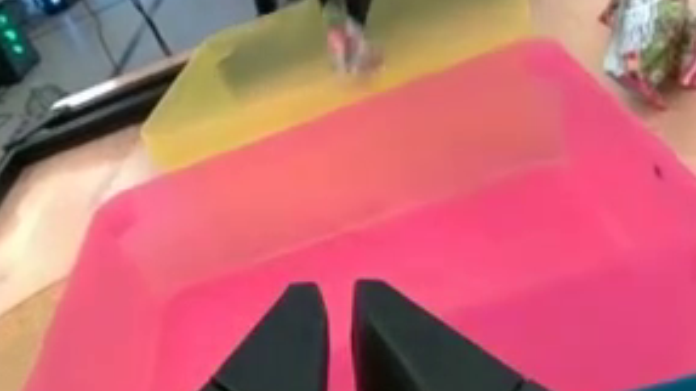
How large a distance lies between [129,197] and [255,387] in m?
0.364

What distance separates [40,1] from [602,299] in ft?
16.488

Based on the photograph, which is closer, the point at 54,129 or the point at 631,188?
the point at 631,188

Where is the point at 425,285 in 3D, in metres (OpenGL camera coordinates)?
(0.035, -0.042, -0.378)

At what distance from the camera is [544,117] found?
40.8cm

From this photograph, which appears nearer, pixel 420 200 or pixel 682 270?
pixel 682 270

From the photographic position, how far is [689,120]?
0.423 metres

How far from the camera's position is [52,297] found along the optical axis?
49.7 centimetres

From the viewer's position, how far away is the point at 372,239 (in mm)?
424

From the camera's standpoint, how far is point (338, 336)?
14.36 inches

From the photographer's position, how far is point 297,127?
1.355ft

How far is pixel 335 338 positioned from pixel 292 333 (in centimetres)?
28.2

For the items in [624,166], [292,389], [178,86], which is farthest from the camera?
[178,86]

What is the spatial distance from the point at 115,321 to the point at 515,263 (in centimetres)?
19.2

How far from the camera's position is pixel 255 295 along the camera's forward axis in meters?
0.417

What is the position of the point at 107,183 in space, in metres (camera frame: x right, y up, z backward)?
(-0.200, 0.010, -0.635)

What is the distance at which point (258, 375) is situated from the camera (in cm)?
7.7

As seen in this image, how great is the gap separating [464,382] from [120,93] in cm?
75.3

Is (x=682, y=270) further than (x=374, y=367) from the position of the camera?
Yes

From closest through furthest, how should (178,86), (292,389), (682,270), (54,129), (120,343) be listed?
(292,389)
(682,270)
(120,343)
(178,86)
(54,129)

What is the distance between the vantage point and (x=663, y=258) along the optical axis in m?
0.249

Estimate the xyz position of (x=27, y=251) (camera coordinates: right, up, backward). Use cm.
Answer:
(-24.5, -4.3, -57.7)

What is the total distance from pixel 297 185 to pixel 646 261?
0.212 m
